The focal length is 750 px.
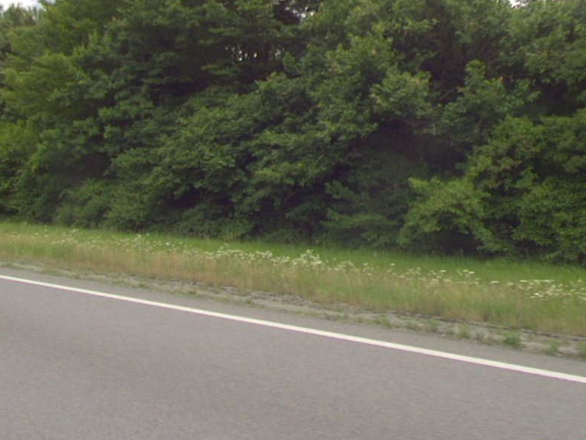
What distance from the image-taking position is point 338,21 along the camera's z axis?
20371 millimetres

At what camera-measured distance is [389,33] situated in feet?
59.3

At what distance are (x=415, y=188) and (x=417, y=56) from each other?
155 inches

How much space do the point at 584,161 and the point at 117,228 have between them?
15075 mm

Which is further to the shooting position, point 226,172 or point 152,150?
point 152,150

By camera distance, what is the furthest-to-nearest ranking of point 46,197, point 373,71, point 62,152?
1. point 46,197
2. point 62,152
3. point 373,71

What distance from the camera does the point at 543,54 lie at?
16870mm

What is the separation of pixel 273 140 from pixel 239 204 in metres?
2.96

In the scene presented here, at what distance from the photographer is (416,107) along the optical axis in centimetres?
1712

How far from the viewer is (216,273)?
11014 millimetres

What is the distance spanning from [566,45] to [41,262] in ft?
40.1

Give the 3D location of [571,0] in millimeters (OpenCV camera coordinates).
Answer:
(6791, -5203, 17869)

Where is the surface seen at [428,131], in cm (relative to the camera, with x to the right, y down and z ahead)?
(367, -234, 2016)

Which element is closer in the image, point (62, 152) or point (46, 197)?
point (62, 152)

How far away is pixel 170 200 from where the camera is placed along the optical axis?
24428mm

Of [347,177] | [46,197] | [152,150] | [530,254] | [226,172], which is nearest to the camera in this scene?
[530,254]

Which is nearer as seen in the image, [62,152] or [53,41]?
[62,152]

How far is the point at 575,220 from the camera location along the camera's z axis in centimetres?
1517

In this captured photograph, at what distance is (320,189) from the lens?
69.6ft

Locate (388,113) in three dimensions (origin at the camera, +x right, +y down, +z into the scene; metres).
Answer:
(2.22, -2.43, 17.27)

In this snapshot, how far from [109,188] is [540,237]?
709 inches

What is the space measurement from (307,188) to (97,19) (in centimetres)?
1476

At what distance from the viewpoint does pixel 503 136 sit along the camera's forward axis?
18.8 m
